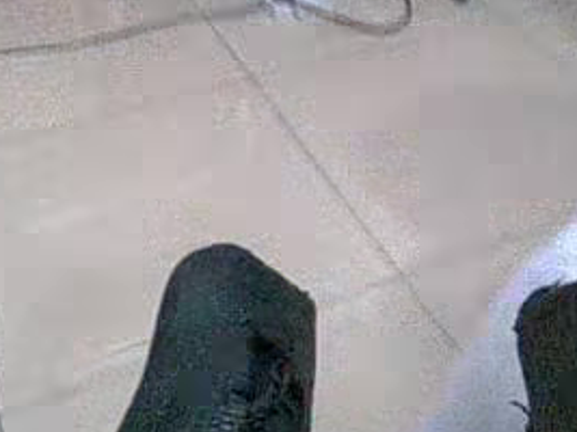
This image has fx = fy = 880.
### From this vantage point, how far off is the spot at pixel x=353, y=305?
A. 29.3 in
B. 45.6 in
B

### Can you estimate how far the spot at pixel x=353, y=305 is from the spot at pixel x=33, y=413?
A. 16.4 in
B. 8.7 in
A

### Camera distance of the spot at pixel x=5, y=329?
A. 45.0 in
B. 22.0 in
C. 10.7 in
D. 92.1 in
A

### How far is the spot at pixel x=5, y=329 to the spot at pixel x=539, y=415?
A. 44.5 in
B. 25.4 in
A

### What's the camera's distance to the spot at pixel x=539, y=415?
A. 2.0 in
B. 3.4 in
B

### depth from camera for the spot at pixel x=33, y=413
A. 9.7 in
B. 40.9 in
C. 19.9 in
B

